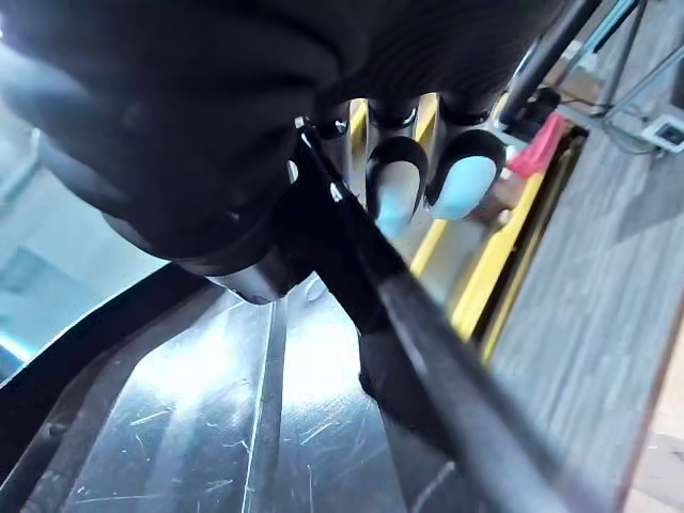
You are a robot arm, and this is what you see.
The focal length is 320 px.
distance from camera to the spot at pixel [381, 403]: 2.8in
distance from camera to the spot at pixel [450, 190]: 5.0in
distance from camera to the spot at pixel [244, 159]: 2.0in
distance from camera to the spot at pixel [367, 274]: 2.9in
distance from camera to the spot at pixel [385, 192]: 4.1in
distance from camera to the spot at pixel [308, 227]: 3.2in
